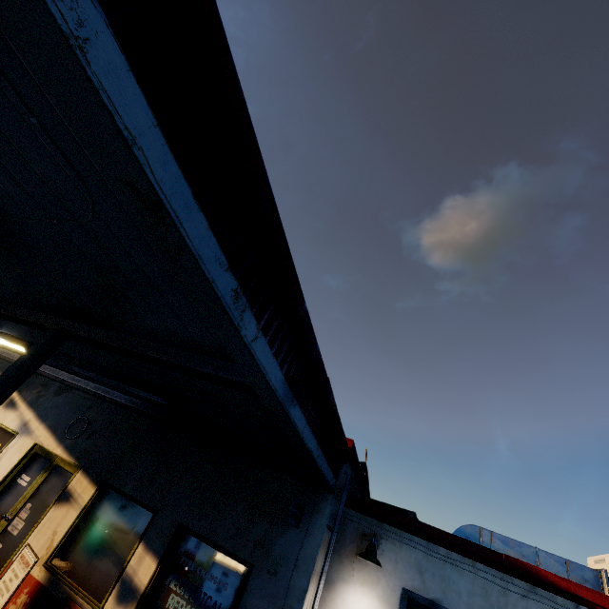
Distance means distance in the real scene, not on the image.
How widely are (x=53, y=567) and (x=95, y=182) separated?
7880 millimetres

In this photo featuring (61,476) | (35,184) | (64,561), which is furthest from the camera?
(61,476)

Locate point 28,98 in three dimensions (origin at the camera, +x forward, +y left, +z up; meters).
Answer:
(1.67, 1.51, 1.13)

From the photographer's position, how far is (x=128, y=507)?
6.40m

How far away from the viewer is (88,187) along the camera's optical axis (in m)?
2.05

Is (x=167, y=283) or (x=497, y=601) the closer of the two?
(x=167, y=283)

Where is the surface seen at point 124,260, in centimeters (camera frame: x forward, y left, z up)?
(262, 155, 38)

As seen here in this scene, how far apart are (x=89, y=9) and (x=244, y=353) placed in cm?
196

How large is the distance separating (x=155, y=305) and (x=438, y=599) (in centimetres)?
661

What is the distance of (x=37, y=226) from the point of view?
2760 mm

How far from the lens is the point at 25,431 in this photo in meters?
8.22

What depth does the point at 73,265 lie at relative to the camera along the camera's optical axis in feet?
10.2

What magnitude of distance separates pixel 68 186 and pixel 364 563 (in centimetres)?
723

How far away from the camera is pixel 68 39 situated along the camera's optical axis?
3.33 feet

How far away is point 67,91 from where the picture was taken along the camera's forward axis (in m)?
1.16

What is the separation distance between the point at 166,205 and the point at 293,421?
2.62m

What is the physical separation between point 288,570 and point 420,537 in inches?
99.0

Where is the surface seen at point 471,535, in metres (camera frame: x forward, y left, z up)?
(6.57, -3.60, -4.98)

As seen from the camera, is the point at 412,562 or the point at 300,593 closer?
the point at 300,593

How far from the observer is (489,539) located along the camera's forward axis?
21.2ft

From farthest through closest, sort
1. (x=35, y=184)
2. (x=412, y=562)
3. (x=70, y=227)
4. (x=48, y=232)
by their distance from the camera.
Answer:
(x=412, y=562)
(x=48, y=232)
(x=70, y=227)
(x=35, y=184)

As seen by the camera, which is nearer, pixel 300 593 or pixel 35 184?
pixel 35 184

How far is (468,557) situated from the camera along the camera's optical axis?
213 inches
